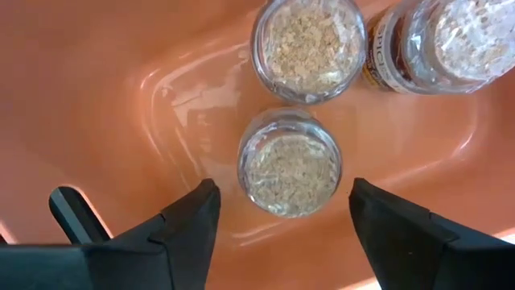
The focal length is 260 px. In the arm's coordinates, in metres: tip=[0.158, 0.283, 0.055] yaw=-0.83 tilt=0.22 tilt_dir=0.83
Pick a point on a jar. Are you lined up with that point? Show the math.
Jar: at (290, 163)
Where the gripper would land: (283, 192)
Offset right in the picture ≈ 0.001 m
Offset up in the picture ≈ 0.016 m
Picture right, in the arm's axes = (cos(yaw), sin(yaw)) = (cos(-0.83), sin(-0.83)) = (0.675, -0.738)
Picture up, in the arm's axes = (-sin(yaw), cos(yaw)) = (0.738, 0.675)
Move = offset right × picture right + offset up × picture up = 0.001 × (0.675, -0.738) + 0.016 × (0.738, 0.675) = (0.012, 0.010) m
Target = tip + move = (0.158, 0.283) + (0.012, 0.010) = (0.170, 0.293) m
Length of the move = √(0.012² + 0.010²) = 0.016 m
Lined up (within 0.02 m)? 0.016 < 0.02, so yes
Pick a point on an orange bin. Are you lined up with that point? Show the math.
Orange bin: at (97, 97)
Where the gripper would land: (283, 192)
Offset right in the picture ≈ -0.081 m
Offset up in the picture ≈ 0.042 m
Picture right, in the arm's axes = (cos(yaw), sin(yaw)) = (cos(-0.83), sin(-0.83)) = (0.675, -0.738)
Picture up, in the arm's axes = (-sin(yaw), cos(yaw)) = (0.738, 0.675)
Move = offset right × picture right + offset up × picture up = -0.081 × (0.675, -0.738) + 0.042 × (0.738, 0.675) = (-0.024, 0.088) m
Target = tip + move = (0.158, 0.283) + (-0.024, 0.088) = (0.134, 0.371) m
Length of the move = √((-0.024)² + 0.088²) = 0.091 m
Lined up (within 0.02 m)? 0.091 ≥ 0.02, so no
